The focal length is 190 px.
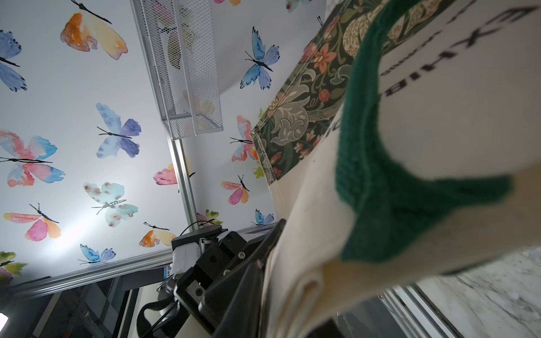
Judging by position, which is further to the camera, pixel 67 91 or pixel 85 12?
pixel 67 91

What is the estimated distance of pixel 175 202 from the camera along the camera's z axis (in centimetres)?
62.1

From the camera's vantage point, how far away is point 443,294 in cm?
27.4

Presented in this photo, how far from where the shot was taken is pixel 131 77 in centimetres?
45.5

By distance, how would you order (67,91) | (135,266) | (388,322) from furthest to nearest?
1. (135,266)
2. (67,91)
3. (388,322)

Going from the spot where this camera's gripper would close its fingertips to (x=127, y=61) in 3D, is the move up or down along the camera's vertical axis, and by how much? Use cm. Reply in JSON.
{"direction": "up", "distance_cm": 28.2}

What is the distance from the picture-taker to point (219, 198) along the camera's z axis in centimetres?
67.0

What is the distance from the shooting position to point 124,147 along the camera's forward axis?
0.518m

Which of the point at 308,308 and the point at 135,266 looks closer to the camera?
the point at 308,308

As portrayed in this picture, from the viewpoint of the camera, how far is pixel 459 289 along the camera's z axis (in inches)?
10.02

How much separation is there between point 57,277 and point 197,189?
1.593ft

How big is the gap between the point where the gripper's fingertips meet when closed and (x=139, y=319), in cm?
17.8

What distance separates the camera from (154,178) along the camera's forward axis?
0.573 m

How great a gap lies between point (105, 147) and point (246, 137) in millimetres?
379

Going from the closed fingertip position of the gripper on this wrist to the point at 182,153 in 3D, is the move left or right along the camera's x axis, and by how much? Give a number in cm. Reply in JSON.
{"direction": "left", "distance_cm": 24.7}

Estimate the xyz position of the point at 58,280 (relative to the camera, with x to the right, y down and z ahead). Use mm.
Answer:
(-655, 322, 579)

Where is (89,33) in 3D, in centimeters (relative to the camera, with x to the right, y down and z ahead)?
(-38.7, -26.5, 40.0)

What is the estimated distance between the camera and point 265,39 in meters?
0.492

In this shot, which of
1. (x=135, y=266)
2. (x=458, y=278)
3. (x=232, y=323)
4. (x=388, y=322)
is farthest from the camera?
(x=135, y=266)

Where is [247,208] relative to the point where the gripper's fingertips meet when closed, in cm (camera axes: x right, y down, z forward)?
(-9.4, 9.1, 62.5)

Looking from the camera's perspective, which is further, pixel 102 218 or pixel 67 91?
pixel 102 218

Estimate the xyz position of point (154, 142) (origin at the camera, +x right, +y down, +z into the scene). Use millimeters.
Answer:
(-331, -68, 533)

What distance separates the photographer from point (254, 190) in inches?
27.49

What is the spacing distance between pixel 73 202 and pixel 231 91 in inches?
21.01

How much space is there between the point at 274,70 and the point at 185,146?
331mm

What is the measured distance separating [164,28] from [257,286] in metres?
0.487

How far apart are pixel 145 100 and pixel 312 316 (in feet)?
1.897
